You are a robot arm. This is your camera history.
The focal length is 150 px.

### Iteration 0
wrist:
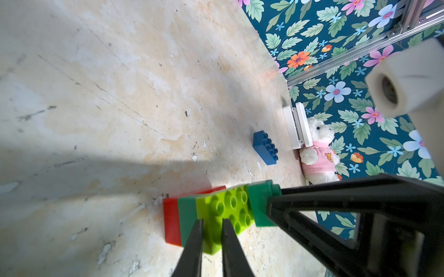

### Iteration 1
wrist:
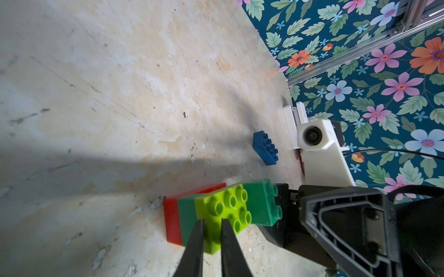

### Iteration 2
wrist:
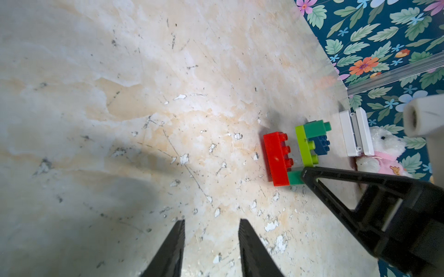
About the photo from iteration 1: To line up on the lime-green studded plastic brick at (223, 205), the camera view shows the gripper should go up.
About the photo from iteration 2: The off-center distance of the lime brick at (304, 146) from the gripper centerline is 11 cm to the right.
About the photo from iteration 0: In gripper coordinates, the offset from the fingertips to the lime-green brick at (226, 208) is 1 cm to the right, 1 cm up and 0 cm forward.
